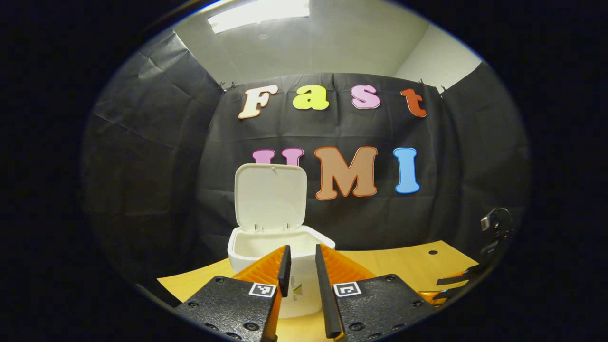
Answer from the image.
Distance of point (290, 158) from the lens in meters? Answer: The camera is 0.783 metres from point (290, 158).
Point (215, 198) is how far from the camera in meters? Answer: Its depth is about 0.829 metres.
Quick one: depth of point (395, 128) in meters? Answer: Roughly 0.711 metres.
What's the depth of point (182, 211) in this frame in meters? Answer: Maybe 0.642 metres.
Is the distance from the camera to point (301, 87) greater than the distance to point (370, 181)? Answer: yes
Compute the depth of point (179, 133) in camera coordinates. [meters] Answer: About 0.589 metres.
